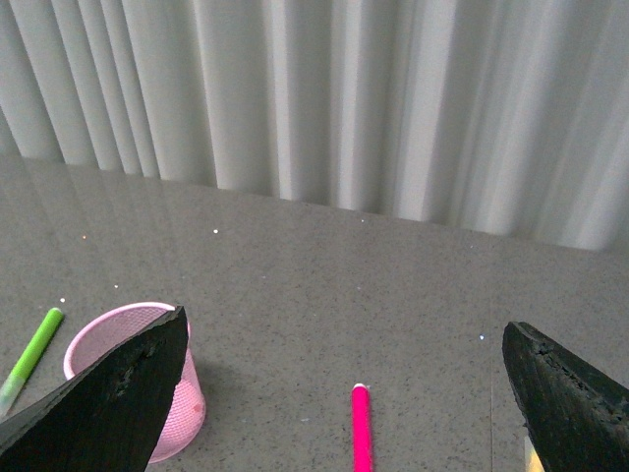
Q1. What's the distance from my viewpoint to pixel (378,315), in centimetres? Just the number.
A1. 46.0

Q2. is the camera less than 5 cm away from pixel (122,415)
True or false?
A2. False

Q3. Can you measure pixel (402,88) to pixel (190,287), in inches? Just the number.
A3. 17.0

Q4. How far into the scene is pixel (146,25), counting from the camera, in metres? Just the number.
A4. 0.614

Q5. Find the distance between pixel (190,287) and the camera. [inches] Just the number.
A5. 19.8

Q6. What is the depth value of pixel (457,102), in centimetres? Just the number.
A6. 58.0

